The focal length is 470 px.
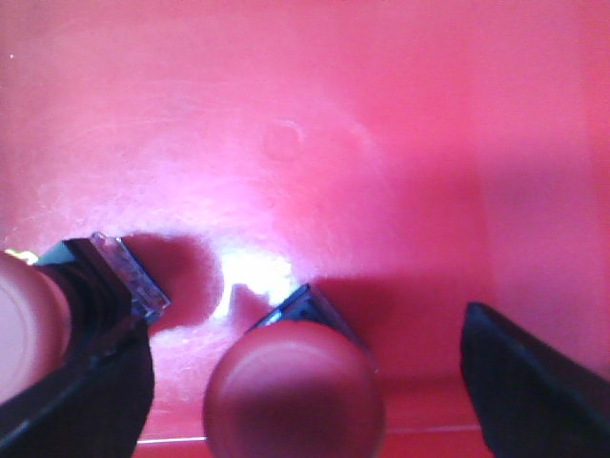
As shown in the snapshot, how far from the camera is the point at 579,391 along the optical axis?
7.5 cm

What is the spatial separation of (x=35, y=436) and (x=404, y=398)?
128 mm

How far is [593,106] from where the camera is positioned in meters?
0.169

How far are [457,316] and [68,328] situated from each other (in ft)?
0.408

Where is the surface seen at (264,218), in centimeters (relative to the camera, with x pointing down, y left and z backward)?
(0.0, 1.4, -17.4)

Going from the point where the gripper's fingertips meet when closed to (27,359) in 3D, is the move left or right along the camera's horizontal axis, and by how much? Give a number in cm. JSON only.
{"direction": "left", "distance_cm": 6.0}

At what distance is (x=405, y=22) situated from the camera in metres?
0.174

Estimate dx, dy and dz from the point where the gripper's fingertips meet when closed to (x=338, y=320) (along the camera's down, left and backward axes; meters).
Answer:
(0.004, -0.010, -0.047)

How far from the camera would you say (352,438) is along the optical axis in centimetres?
9.2

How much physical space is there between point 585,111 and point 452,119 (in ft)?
0.153

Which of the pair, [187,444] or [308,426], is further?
[187,444]

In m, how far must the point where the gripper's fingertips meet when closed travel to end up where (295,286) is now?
0.056

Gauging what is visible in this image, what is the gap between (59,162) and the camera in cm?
17.9

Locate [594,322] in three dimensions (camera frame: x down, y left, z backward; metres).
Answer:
(0.036, -0.102, -0.165)

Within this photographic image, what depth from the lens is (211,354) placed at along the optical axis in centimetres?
17.2

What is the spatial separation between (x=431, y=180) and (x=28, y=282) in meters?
0.129

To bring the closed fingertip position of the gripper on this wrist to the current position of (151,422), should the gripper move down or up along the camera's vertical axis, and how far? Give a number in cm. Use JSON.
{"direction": "down", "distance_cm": 4.2}

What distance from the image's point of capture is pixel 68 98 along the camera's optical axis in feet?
0.593

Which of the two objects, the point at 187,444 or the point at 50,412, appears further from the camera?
the point at 187,444

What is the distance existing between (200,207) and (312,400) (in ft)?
0.328

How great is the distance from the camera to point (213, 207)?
0.574 ft

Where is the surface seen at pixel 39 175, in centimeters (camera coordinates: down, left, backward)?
(-1.6, 10.0, -18.0)

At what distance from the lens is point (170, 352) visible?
17.3 cm

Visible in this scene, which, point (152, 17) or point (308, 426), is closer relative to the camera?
point (308, 426)

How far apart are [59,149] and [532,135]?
17.5 centimetres
